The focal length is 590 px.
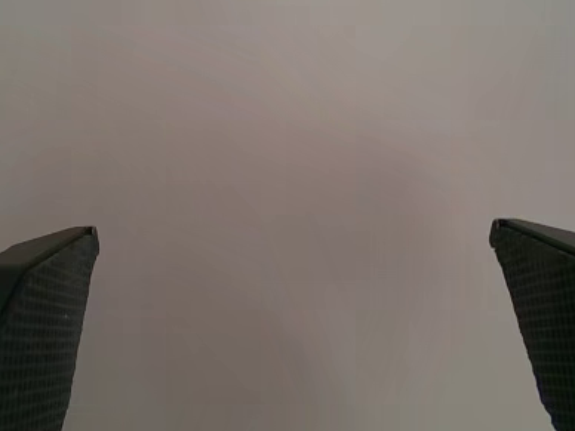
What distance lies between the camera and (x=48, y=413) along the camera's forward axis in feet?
0.257

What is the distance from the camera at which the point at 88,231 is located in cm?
10.0

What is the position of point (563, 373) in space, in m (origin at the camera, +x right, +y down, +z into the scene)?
(0.038, 0.022, 0.084)

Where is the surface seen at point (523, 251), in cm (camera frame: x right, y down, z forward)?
(3.7, 0.6, 9.5)

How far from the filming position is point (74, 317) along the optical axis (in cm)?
9.2

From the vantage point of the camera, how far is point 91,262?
0.328 ft

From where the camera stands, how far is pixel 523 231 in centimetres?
9.5

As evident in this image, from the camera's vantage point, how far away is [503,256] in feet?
0.337

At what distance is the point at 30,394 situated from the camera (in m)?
0.072

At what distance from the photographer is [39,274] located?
0.074m

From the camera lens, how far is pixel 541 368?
0.090 metres
